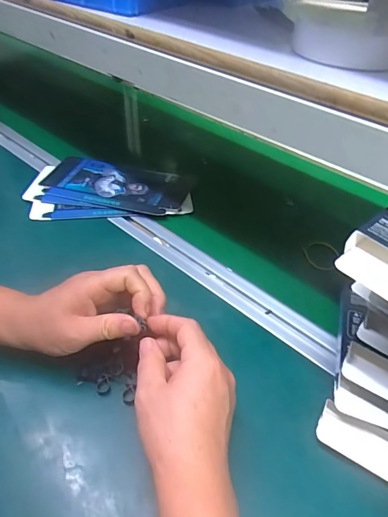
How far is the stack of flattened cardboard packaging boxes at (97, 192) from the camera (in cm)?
58.1
